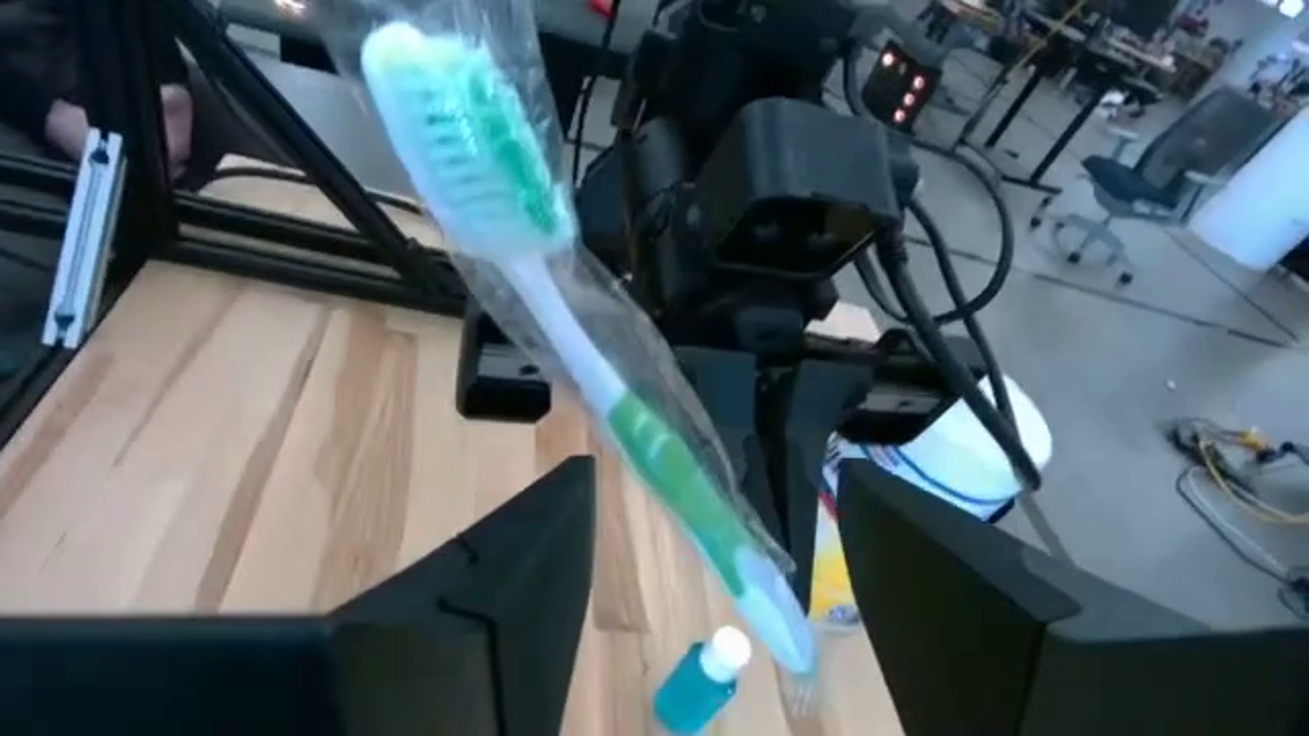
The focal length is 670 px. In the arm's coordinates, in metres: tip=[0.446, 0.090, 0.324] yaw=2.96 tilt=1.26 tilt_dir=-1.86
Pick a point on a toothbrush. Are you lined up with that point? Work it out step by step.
Toothbrush: at (457, 123)
Where the gripper would land, going straight down: below the image
Offset right in the image ≈ -0.051 m
Offset up in the image ≈ 0.010 m
Image right, in the arm's axes = (cos(yaw), sin(yaw)) = (cos(2.96), sin(2.96)) = (-0.984, 0.181)
Image up, in the arm's axes = (-sin(yaw), cos(yaw)) = (-0.181, -0.984)
Move = offset right · image right + offset up · image up = -0.051 · (-0.984, 0.181) + 0.010 · (-0.181, -0.984) = (0.048, -0.019) m
Goal = tip + move = (0.446, 0.090) + (0.048, -0.019) = (0.494, 0.071) m
Distance to move = √(0.048² + (-0.019)²) = 0.052 m
Lined up (within 0.02 m)? 0.052 ≥ 0.02, so no
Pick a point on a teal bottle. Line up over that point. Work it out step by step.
Teal bottle: at (698, 692)
Where the gripper would land, going straight down: below the image
Offset right in the image ≈ 0.114 m
Offset up in the image ≈ 0.106 m
Image right, in the arm's axes = (cos(yaw), sin(yaw)) = (cos(2.96), sin(2.96)) = (-0.984, 0.181)
Image up, in the arm's axes = (-sin(yaw), cos(yaw)) = (-0.181, -0.984)
Move = offset right · image right + offset up · image up = 0.114 · (-0.984, 0.181) + 0.106 · (-0.181, -0.984) = (-0.131, -0.084) m
Goal = tip + move = (0.446, 0.090) + (-0.131, -0.084) = (0.315, 0.006) m
Distance to move = √((-0.131)² + (-0.084)²) = 0.156 m
Lined up before moving (within 0.02 m)? 0.156 ≥ 0.02, so no
